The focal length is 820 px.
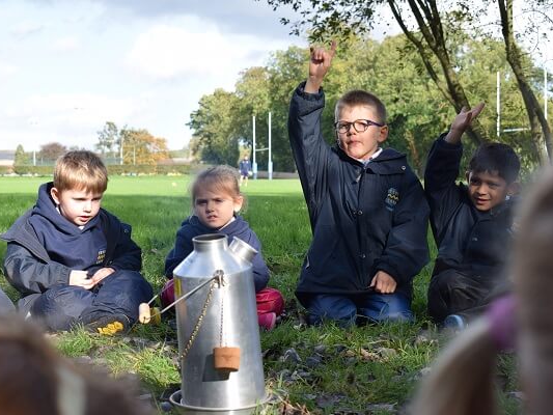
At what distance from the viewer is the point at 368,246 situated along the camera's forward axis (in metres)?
5.28

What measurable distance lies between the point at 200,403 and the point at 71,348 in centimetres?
141

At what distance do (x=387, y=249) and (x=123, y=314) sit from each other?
1.70m

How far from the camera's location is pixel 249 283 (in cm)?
330

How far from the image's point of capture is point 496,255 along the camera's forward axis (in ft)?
16.2

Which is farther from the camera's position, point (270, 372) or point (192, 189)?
point (192, 189)

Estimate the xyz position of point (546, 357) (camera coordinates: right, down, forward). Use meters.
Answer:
(0.21, 0.12, 0.64)

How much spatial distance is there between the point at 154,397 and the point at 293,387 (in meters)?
0.61

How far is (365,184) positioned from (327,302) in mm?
807

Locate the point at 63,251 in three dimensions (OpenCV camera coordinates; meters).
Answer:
(-1.39, 0.29, 5.30)

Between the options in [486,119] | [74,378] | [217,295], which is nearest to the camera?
[74,378]

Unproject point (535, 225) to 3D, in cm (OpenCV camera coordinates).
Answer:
(20, 1, 64)

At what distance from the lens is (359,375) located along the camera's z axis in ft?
12.4

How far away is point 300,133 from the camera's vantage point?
5283 mm

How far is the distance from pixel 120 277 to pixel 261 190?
87.0 ft

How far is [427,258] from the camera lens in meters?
5.28

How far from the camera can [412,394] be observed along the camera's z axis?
3.53m

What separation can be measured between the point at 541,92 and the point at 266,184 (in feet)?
62.5

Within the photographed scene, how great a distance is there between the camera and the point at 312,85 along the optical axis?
16.8 feet

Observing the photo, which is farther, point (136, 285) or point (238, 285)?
point (136, 285)

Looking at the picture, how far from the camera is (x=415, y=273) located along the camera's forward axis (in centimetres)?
525

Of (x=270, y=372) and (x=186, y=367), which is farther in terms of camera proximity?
(x=270, y=372)

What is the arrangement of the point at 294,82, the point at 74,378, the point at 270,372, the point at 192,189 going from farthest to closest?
the point at 294,82 → the point at 192,189 → the point at 270,372 → the point at 74,378
